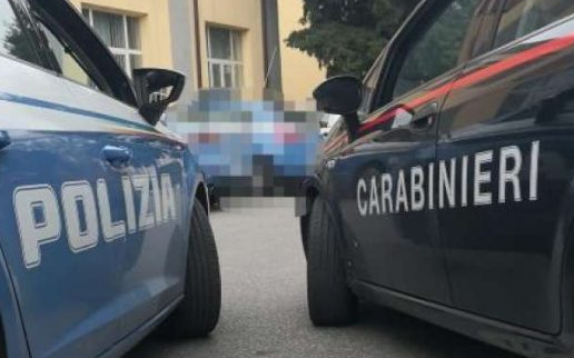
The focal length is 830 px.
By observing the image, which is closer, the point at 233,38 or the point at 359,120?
the point at 359,120

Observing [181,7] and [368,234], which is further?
[181,7]

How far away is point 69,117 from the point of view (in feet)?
8.73

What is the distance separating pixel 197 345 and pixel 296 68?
20900 mm

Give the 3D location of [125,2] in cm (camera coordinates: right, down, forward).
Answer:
(-329, -359, 1682)

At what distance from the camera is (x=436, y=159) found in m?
3.08

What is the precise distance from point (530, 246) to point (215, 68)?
1843 cm

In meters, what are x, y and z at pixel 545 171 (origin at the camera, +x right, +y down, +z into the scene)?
(0.75, -0.02, 2.46)

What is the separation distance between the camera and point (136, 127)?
3.41m

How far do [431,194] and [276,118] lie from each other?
25.7 ft

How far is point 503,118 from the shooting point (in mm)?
2659

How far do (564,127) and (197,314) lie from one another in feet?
7.64

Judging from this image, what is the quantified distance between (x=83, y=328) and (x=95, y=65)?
1.36 m

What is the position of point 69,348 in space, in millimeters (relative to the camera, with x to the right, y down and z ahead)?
(-654, 511, 2473)

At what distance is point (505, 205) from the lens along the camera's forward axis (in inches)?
105

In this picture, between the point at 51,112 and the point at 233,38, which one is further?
the point at 233,38

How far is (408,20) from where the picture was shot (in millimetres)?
3916

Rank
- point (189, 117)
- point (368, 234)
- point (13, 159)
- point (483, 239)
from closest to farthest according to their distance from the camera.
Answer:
point (13, 159)
point (483, 239)
point (368, 234)
point (189, 117)

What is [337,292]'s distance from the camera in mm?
4322

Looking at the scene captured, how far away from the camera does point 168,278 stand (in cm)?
358

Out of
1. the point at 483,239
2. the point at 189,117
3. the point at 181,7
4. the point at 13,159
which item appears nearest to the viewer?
the point at 13,159

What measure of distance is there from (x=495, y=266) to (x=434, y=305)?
542 millimetres

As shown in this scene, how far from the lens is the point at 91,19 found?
16222 millimetres
